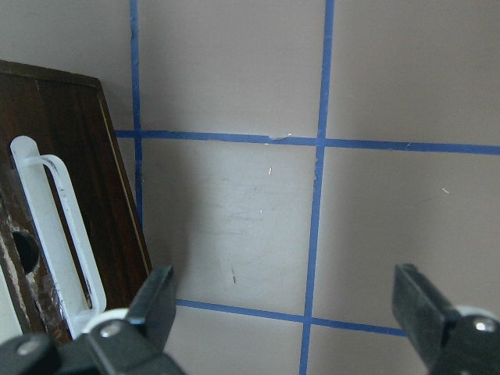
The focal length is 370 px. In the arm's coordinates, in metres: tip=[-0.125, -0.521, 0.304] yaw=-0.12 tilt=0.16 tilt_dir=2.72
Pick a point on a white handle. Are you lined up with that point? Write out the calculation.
White handle: at (30, 163)
Spot straight below the gripper: (308, 179)
Gap right in the image ≈ -0.243 m
Gap up in the image ≈ 0.035 m
Image right, in the arm's axes = (cos(yaw), sin(yaw)) = (cos(-0.12), sin(-0.12)) = (0.993, -0.120)
Image up, in the arm's axes = (-sin(yaw), cos(yaw)) = (0.120, 0.993)
Move = gap right * image right + gap up * image up = -0.243 * (0.993, -0.120) + 0.035 * (0.120, 0.993) = (-0.237, 0.064) m
Target = tip + move = (-0.125, -0.521) + (-0.237, 0.064) = (-0.362, -0.457) m
Distance to move = sqrt((-0.237)^2 + 0.064^2) = 0.245 m
Lined up (within 0.02 m)? 0.245 >= 0.02, so no
